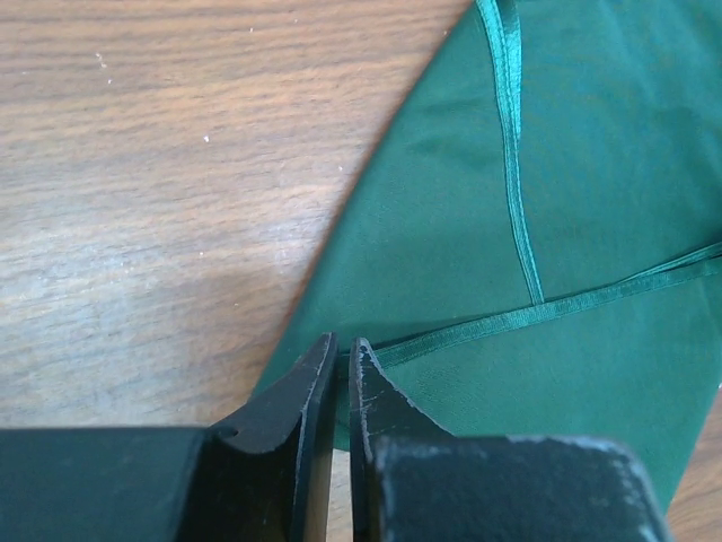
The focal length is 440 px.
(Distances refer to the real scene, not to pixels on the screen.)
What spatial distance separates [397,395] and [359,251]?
0.110m

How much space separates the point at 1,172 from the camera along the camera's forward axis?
0.164 m

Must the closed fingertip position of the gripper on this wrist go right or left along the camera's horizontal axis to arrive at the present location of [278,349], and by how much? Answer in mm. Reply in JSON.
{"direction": "left", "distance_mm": 30}

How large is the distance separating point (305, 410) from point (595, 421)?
20.0 cm

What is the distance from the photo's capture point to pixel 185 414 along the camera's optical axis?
180 millimetres

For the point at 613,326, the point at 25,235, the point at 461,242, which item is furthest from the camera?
the point at 613,326

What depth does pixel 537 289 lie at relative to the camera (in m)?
0.224

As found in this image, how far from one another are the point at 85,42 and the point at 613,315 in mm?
278

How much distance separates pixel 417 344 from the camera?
0.674 ft

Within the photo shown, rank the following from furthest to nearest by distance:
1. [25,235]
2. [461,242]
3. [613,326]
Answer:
1. [613,326]
2. [461,242]
3. [25,235]

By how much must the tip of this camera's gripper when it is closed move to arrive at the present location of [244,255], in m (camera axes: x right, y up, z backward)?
(-0.045, 0.032, -0.039)

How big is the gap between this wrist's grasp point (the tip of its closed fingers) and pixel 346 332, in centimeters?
4.8

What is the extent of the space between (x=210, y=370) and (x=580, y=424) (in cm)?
18.7

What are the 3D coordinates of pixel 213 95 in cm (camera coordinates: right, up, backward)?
(-6.5, 7.6, -18.5)

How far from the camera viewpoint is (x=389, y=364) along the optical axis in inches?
4.51

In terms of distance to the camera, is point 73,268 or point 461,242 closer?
point 73,268

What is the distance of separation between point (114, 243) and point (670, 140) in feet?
0.957

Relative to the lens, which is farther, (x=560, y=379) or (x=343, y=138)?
(x=560, y=379)

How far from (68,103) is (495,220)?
19.2 cm

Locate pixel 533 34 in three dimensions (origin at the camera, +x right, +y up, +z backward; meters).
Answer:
(0.086, 0.125, -0.226)

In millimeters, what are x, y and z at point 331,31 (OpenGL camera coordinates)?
(-17, 111, -199)

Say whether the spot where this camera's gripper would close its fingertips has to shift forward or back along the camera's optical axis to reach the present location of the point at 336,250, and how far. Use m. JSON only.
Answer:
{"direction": "forward", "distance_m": 0.049}

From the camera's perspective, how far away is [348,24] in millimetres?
201

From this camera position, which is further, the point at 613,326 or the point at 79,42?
the point at 613,326

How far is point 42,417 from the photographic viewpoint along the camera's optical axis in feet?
0.546

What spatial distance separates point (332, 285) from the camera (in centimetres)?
19.6

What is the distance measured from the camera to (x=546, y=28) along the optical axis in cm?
22.9
